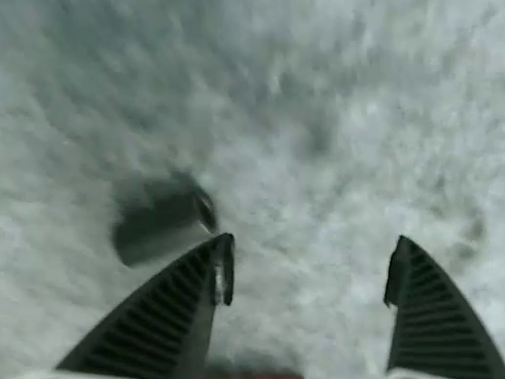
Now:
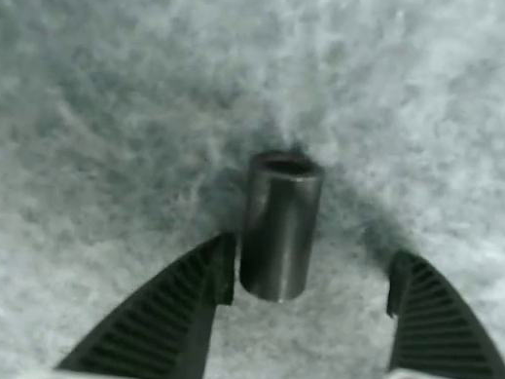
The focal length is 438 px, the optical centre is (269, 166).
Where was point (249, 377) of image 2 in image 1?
hidden
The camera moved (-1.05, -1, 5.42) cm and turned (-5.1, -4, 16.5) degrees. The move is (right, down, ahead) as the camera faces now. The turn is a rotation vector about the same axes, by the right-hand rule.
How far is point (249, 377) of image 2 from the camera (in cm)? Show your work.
In image 1: hidden, so can't triangulate
Depth by eye ≈ 15.5 cm
